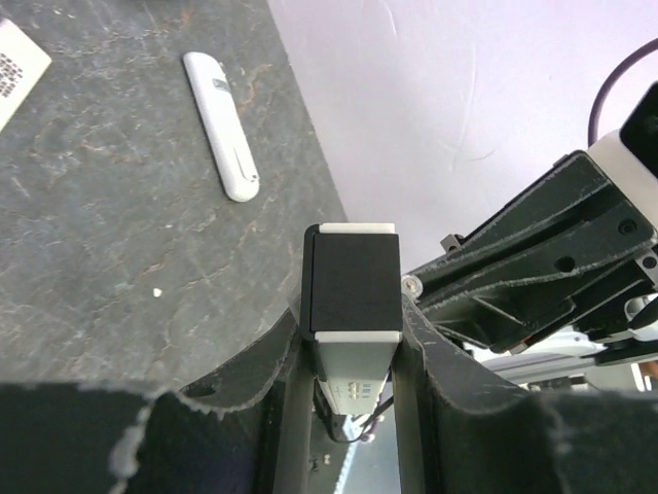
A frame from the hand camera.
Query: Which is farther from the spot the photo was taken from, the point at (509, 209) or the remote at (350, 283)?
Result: My answer is the point at (509, 209).
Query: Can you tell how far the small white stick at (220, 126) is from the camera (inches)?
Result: Depth: 16.5 inches.
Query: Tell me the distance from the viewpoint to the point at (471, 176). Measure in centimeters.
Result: Looks like 73.4 centimeters.
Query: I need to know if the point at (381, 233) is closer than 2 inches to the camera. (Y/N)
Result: N
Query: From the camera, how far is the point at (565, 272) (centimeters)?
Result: Somewhere near 19.7 centimeters.
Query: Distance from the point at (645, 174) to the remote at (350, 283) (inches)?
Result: The distance is about 7.6 inches.
